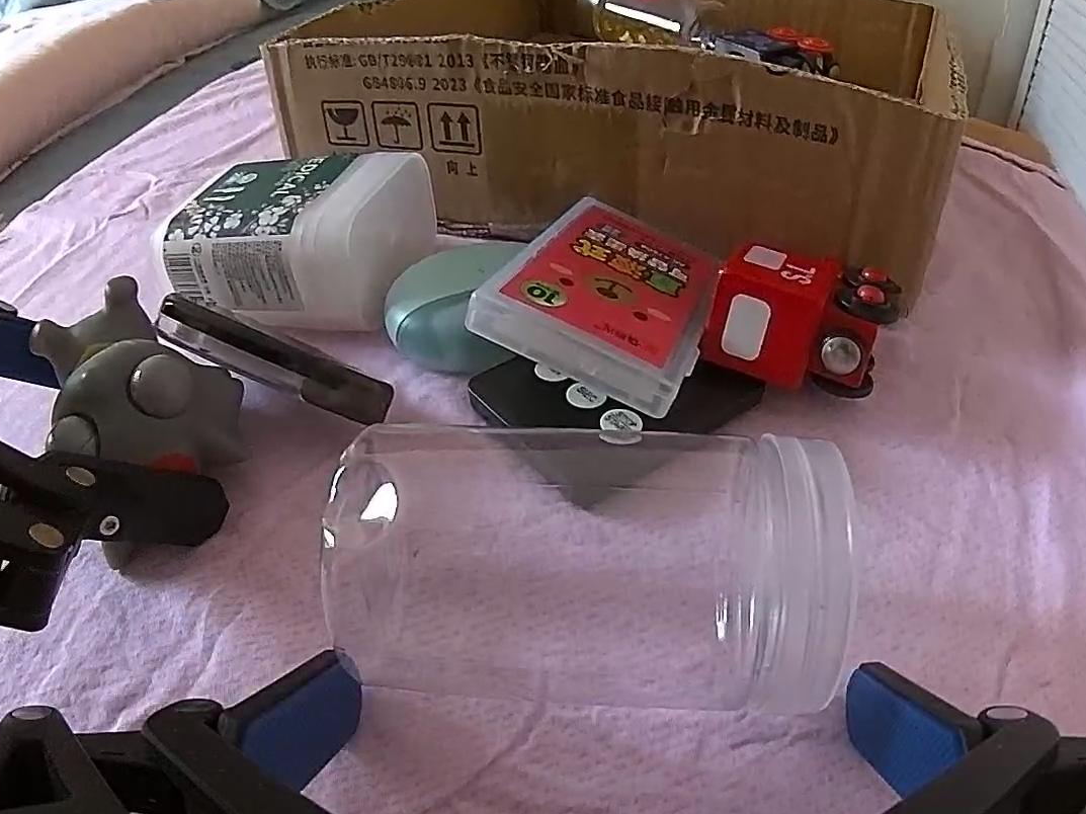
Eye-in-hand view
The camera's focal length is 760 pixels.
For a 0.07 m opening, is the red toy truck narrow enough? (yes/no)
Yes
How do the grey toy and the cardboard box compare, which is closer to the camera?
The grey toy.
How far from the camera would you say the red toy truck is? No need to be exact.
About 0.19 m from the camera.
